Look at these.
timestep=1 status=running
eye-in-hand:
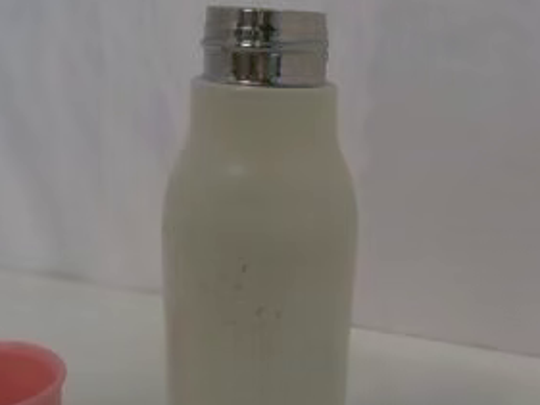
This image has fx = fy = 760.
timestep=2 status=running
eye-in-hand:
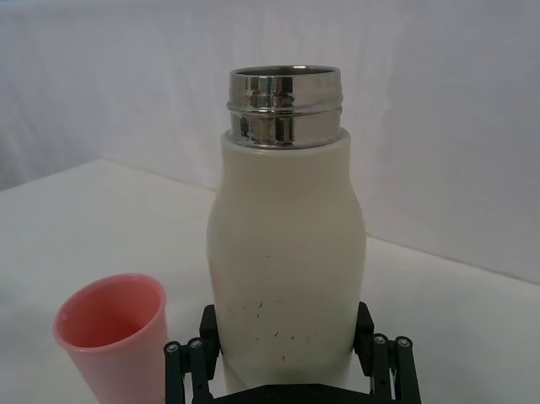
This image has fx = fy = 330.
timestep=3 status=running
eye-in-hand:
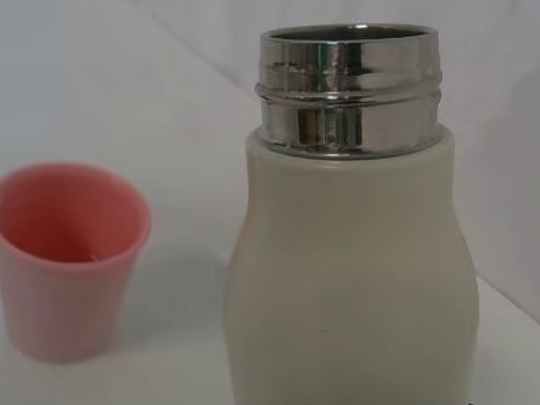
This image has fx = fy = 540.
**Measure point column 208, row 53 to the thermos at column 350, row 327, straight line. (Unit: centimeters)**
approx. 50.3 cm

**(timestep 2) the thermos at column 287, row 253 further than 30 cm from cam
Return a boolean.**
false

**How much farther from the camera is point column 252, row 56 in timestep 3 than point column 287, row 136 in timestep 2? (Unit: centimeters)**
43.3 cm

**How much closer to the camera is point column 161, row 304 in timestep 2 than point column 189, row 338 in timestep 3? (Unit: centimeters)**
10.0 cm

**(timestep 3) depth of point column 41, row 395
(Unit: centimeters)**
approx. 26.4 cm

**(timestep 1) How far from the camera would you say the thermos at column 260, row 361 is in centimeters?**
approx. 24.8 cm

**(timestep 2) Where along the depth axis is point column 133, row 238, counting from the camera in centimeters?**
approx. 44.4 cm

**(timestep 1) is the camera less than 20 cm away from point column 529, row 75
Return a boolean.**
false

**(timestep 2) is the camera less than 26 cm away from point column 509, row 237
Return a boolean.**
false

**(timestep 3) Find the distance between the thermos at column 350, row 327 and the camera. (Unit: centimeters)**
approx. 11.1 cm

